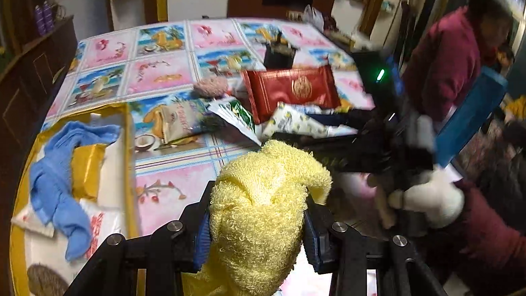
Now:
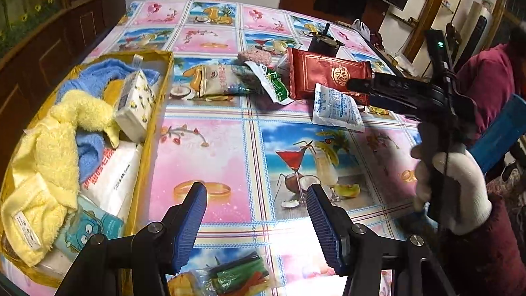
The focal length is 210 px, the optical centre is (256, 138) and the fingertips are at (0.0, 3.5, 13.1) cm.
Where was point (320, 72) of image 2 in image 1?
[280, 89]
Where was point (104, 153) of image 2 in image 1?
[92, 224]
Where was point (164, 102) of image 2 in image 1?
[132, 158]
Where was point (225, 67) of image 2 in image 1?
[183, 105]
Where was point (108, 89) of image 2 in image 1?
[75, 159]
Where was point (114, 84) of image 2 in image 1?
[79, 151]
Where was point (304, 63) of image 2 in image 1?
[262, 85]
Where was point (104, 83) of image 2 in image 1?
[69, 154]
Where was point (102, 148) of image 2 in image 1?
[88, 223]
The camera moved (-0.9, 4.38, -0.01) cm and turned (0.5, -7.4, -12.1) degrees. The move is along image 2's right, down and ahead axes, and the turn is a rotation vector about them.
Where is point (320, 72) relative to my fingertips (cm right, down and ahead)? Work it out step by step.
In image 1: (280, 89)
Lens distortion: too large to triangulate
Depth by eye ≈ 29.7 cm
Right of the camera ≈ 9.9 cm
Down from the camera ≈ -10.1 cm
Offset = (right, down, depth) - fingertips = (9.9, -10.1, 29.7) - (0.0, 3.5, 13.1) = (9.9, -13.6, 16.6) cm
If I closed now, would that point be between the fingertips? no
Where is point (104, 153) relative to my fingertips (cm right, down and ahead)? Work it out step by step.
In image 1: (92, 224)
Lens distortion: too large to triangulate
Depth by eye ≈ 16.8 cm
Right of the camera ≈ -15.1 cm
Down from the camera ≈ 1.4 cm
Offset = (right, down, depth) - fingertips = (-15.1, 1.4, 16.8) - (0.0, 3.5, 13.1) = (-15.1, -2.1, 3.7) cm
If I closed now, would that point be between the fingertips? no
